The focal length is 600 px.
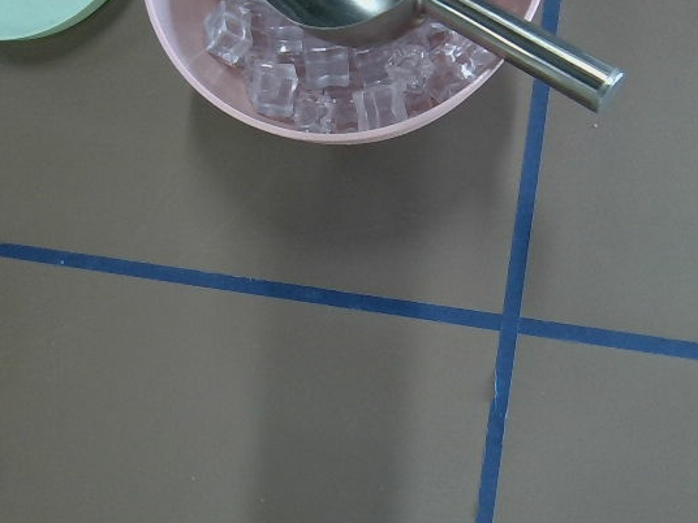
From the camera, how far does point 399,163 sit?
0.37m

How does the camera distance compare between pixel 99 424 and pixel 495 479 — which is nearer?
pixel 495 479

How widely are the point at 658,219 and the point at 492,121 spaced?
113 millimetres

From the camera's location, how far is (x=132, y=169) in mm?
397

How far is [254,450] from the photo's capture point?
378 millimetres

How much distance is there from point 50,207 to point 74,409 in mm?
133

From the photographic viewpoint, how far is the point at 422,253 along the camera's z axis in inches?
14.48

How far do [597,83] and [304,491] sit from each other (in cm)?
28.2

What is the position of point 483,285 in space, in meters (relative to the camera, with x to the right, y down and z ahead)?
(0.081, 0.015, 0.362)

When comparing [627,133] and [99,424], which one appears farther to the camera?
[99,424]

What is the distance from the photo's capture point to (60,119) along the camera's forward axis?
0.41 m

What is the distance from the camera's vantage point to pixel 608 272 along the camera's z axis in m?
0.35

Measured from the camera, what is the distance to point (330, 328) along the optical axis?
0.37 metres

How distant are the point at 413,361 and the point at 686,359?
158 millimetres

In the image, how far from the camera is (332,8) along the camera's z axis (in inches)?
10.96

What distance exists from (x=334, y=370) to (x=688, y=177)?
0.790 ft

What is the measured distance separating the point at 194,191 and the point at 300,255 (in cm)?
8.1

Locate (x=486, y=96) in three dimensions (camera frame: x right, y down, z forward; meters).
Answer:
(0.085, -0.102, 0.366)

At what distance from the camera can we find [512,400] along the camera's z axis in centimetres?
35.7

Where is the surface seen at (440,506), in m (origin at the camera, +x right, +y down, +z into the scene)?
(0.055, 0.146, 0.361)

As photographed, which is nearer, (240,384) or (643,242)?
(643,242)
